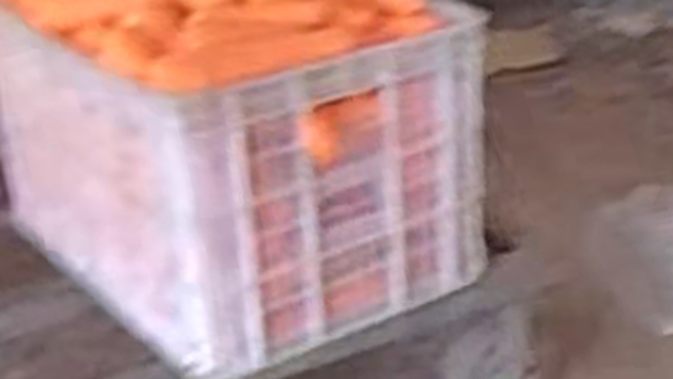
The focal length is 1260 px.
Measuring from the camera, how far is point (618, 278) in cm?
163.7

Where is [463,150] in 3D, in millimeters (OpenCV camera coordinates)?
(124, -38, 1226)

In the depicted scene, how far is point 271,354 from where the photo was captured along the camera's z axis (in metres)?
1.177

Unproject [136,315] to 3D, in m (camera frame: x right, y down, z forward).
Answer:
(-0.200, 0.127, 1.286)

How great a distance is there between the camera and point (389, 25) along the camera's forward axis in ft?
3.954

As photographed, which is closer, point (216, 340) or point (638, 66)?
point (216, 340)

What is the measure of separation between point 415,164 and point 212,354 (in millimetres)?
261

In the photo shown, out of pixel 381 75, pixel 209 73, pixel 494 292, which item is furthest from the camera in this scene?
pixel 494 292

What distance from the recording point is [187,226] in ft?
3.728

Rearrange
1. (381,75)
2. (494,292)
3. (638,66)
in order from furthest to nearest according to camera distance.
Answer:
(638,66) > (494,292) > (381,75)

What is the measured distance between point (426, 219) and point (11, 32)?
44.9 cm

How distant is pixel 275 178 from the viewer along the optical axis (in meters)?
1.118

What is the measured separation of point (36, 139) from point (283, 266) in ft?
1.064

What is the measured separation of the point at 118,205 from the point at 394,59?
11.95 inches

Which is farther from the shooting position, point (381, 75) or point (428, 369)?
point (428, 369)

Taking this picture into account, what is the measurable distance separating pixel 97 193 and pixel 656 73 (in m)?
1.449

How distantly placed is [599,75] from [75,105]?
152.7 centimetres

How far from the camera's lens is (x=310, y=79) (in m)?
1.083

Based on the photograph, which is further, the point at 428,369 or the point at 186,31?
the point at 428,369

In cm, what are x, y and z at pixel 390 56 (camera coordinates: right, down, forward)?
(5.0, -12.2, 115.7)

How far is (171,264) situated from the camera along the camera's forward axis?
1.187 m

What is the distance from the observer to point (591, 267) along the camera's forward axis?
5.409ft

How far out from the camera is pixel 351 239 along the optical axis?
1.181 meters
